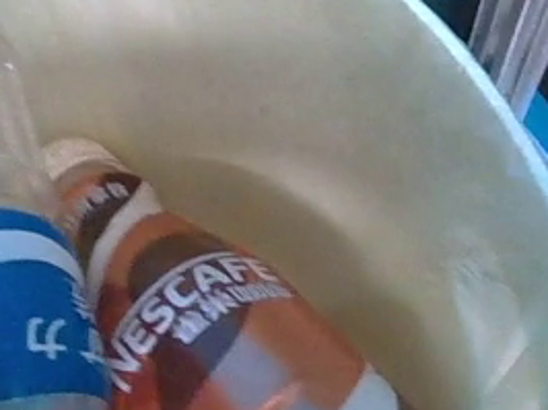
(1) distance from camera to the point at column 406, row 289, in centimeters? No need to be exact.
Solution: About 20 cm.
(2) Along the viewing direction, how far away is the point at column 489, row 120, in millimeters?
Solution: About 142 mm.
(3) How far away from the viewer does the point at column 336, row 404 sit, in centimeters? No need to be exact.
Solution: About 17 cm.
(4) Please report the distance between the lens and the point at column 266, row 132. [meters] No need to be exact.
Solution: About 0.22 m.
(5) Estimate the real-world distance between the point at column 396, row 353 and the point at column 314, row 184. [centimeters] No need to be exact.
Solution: About 5 cm.
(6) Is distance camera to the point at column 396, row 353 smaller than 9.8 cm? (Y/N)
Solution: N.
